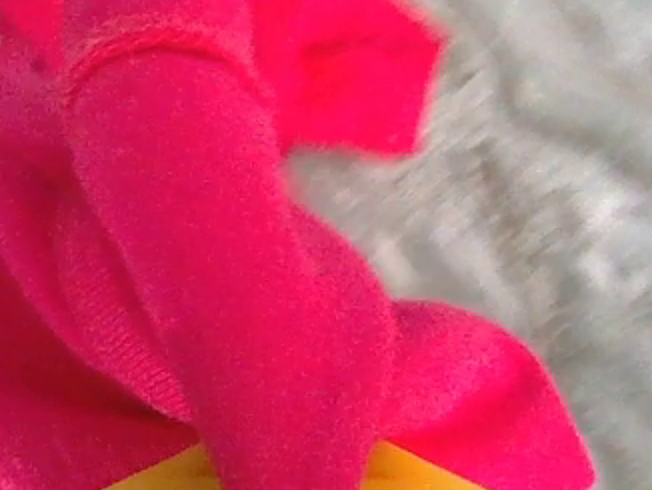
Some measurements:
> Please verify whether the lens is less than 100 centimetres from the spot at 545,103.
Yes.
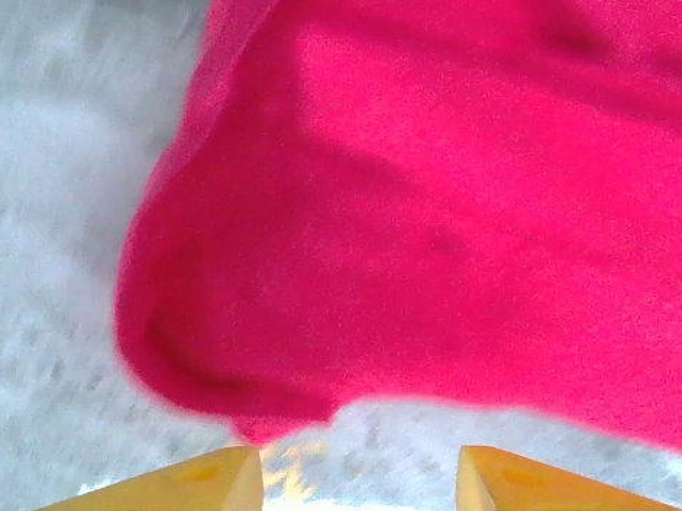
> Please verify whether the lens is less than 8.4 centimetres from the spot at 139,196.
No.
